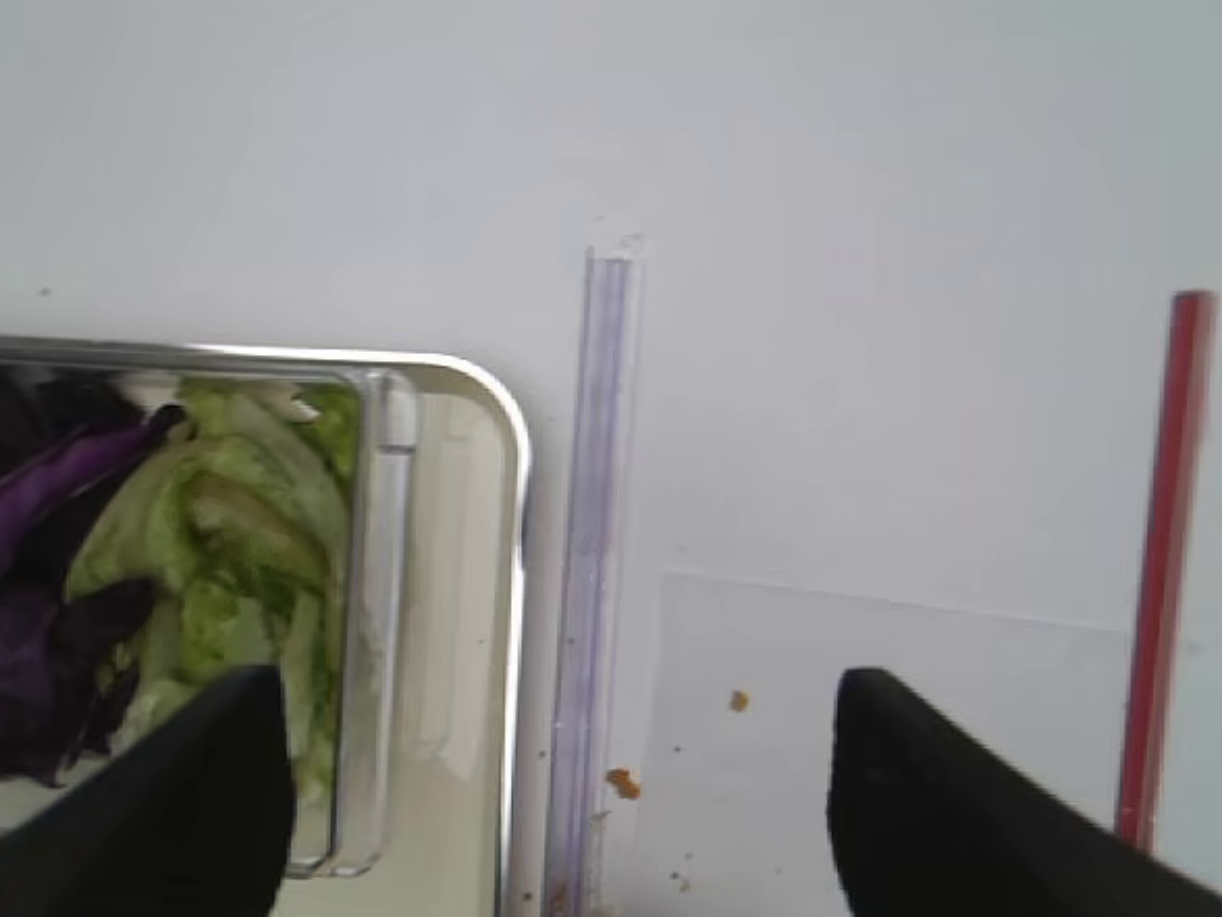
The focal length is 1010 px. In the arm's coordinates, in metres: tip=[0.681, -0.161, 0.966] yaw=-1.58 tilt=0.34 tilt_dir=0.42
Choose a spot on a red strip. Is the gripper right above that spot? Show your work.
Red strip: at (1160, 608)
Where the gripper would land: (648, 532)
Offset right in the image ≈ 0.149 m
Offset up in the image ≈ -0.019 m
Image right, in the arm's axes = (cos(yaw), sin(yaw)) = (cos(-1.58), sin(-1.58)) = (-0.009, -1.000)
Image up, in the arm's axes = (-sin(yaw), cos(yaw)) = (1.000, -0.009)
Move = offset right · image right + offset up · image up = 0.149 · (-0.009, -1.000) + (-0.019) · (1.000, -0.009) = (-0.020, -0.149) m
Target = tip + move = (0.681, -0.161) + (-0.020, -0.149) = (0.661, -0.310) m
Length of the move = √((-0.020)² + (-0.149)²) = 0.150 m
Lined up (within 0.02 m)? 0.150 ≥ 0.02, so no
